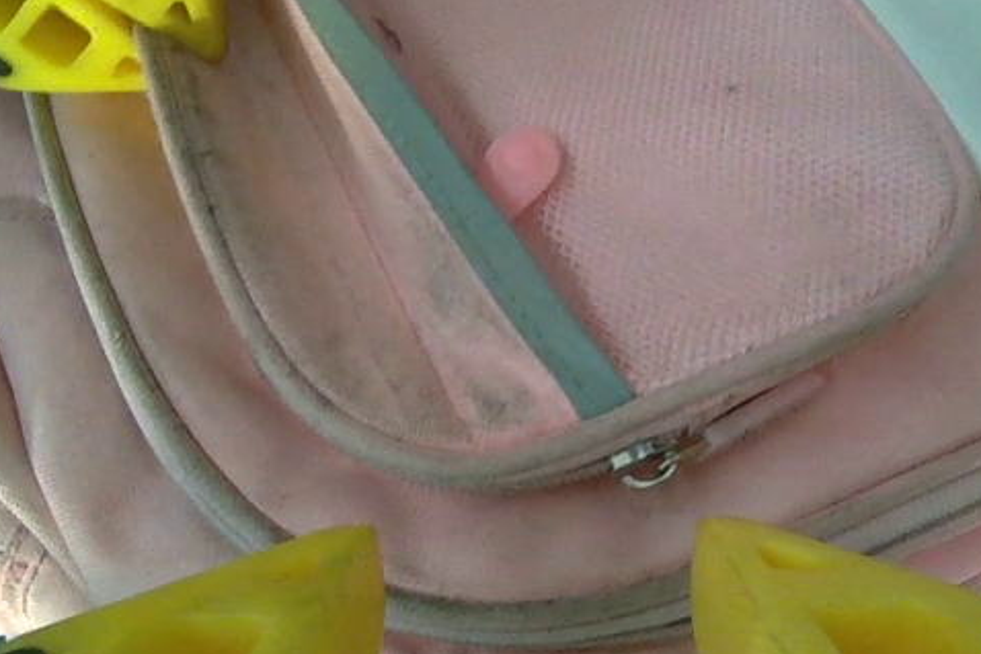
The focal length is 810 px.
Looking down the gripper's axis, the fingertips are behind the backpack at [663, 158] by 8.4 cm.
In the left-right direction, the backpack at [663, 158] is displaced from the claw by 2.7 cm right.
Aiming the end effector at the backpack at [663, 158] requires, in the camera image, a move up.
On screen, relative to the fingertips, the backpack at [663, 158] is higher.
